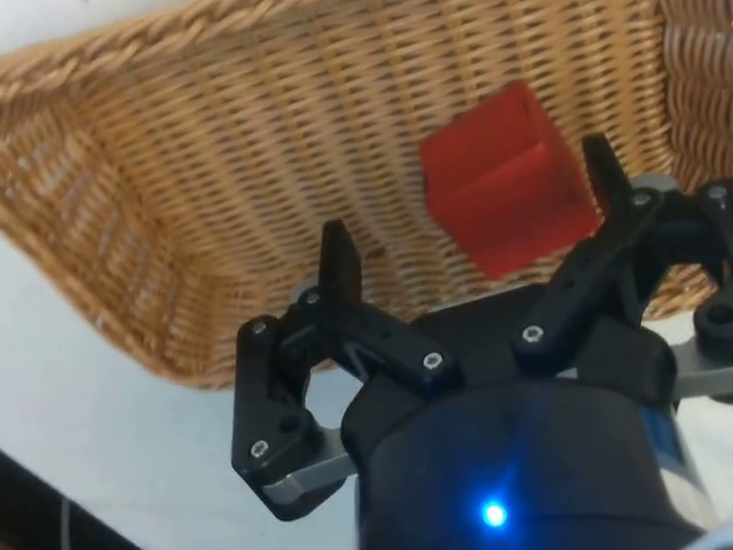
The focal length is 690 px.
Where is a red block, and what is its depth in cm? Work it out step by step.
Pixel: (507, 194)
Edge pixels: (460, 118), (546, 254)
Size in the image = sqrt((546 - 460)**2 + (254 - 118)**2) = 161 px
Physical size ~ 6.7 cm
Distance from the camera = focal length * physical size / size in the image = 690 * 6.7 / 161 = 28.7 cm
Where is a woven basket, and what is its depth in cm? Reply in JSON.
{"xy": [181, 146], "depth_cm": 30.9}
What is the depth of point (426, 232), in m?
0.346
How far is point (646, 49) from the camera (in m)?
0.276
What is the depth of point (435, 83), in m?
0.286
